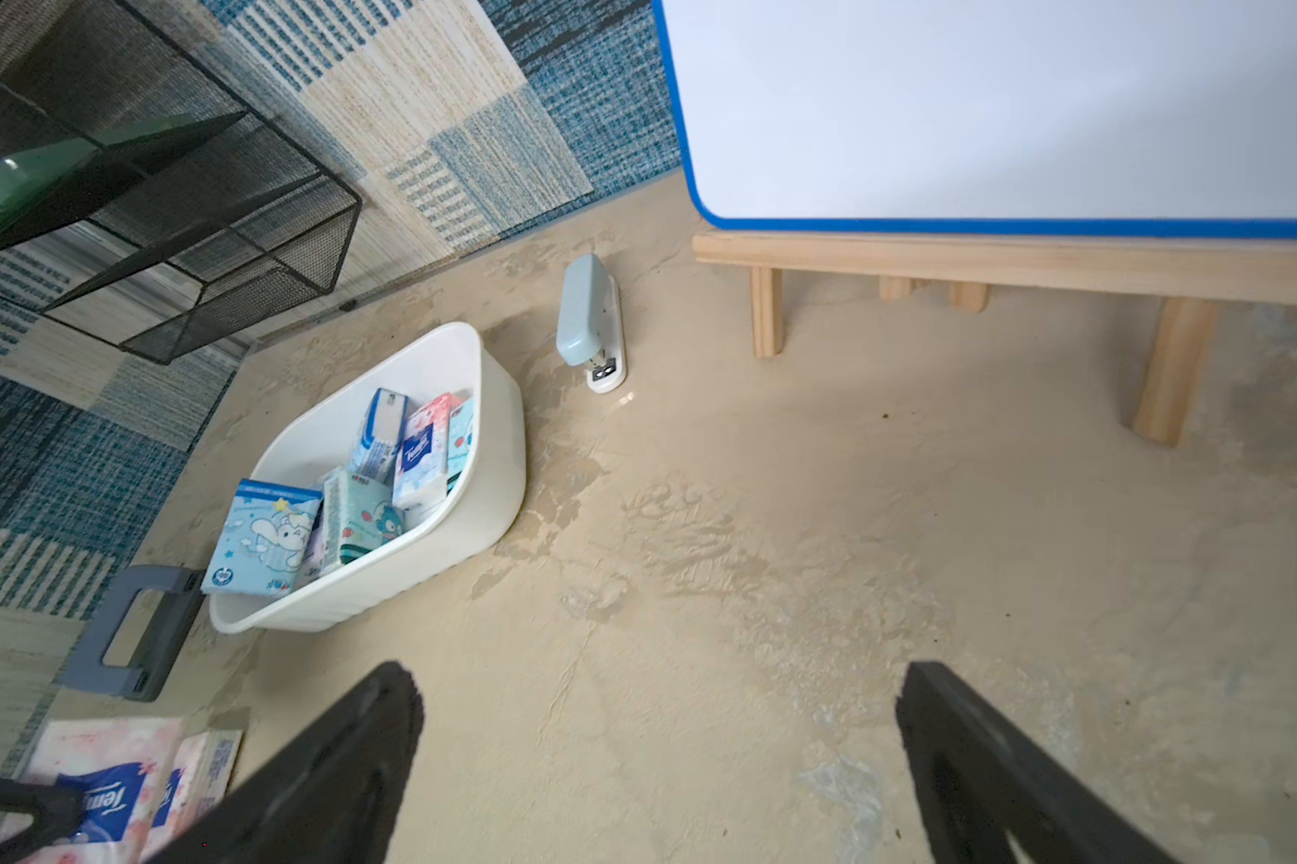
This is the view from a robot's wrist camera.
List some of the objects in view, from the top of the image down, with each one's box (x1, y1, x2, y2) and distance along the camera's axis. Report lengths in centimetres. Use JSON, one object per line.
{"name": "light blue stapler", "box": [557, 254, 626, 393], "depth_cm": 34.1}
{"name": "white plastic bin", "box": [208, 322, 526, 633], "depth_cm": 32.5}
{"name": "tissue packet", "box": [347, 388, 408, 482], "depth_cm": 39.6}
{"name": "tissue packet", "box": [392, 394, 456, 511], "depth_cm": 38.0}
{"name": "tissue packet", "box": [447, 397, 475, 492], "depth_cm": 39.1}
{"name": "tissue packet", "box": [320, 469, 402, 576], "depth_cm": 36.6}
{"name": "tissue packet", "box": [201, 479, 321, 597], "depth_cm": 37.2}
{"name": "tissue packet", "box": [294, 500, 327, 590], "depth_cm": 40.1}
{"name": "gray plastic handle", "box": [60, 566, 202, 701], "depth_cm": 47.1}
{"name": "tissue packet", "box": [141, 730, 242, 861], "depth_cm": 34.9}

